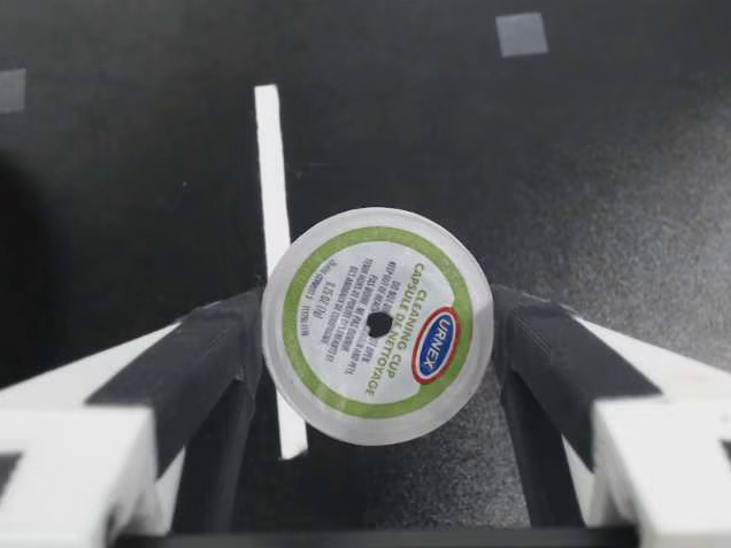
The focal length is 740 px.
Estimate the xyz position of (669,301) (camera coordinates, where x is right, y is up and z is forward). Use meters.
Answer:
(0.109, -0.010, 0.259)

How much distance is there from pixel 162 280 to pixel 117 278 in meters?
0.017

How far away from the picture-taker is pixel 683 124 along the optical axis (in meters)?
0.275

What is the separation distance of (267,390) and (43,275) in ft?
0.309

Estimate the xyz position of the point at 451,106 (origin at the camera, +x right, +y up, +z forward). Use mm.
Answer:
(33, 65, 281)

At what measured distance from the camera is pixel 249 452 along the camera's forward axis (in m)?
0.255

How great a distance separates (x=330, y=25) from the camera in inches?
11.48

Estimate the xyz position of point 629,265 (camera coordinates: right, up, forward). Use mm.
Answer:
(96, 3, 263)

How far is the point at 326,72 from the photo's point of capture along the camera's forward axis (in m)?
0.287

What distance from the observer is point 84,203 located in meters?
0.279

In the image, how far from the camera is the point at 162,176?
0.280m

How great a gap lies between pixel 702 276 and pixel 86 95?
24.3 cm

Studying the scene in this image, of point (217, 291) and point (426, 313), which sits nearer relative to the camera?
point (426, 313)

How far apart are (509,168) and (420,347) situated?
0.168 meters

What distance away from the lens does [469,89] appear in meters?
0.282

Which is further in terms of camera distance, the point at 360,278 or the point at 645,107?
the point at 645,107

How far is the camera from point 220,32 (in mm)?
293

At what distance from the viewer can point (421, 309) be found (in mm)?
121

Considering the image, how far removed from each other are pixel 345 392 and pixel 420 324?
1.7 cm

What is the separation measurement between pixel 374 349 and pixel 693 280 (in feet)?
0.599
